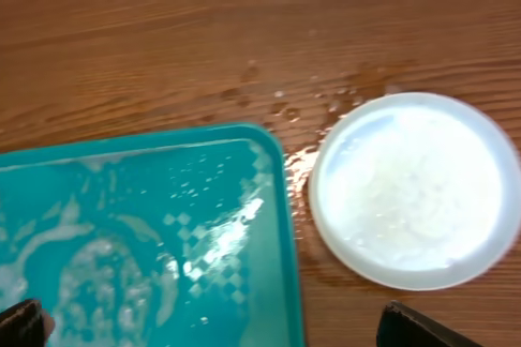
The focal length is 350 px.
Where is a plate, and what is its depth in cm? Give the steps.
Position in the image: (418, 191)
Endpoints: (387, 286), (450, 98)
Apparent size = √((450 − 387)² + (286 − 98)²) = 198 px
Actual size ≈ 19.0 cm
Distance = focal length × actual size / apparent size = 350 × 19.0 / 198 = 33.6 cm
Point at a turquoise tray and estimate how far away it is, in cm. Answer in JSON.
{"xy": [255, 321], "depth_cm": 35.8}
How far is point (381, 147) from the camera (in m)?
0.347
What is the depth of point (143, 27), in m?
0.432
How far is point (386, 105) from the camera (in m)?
0.341
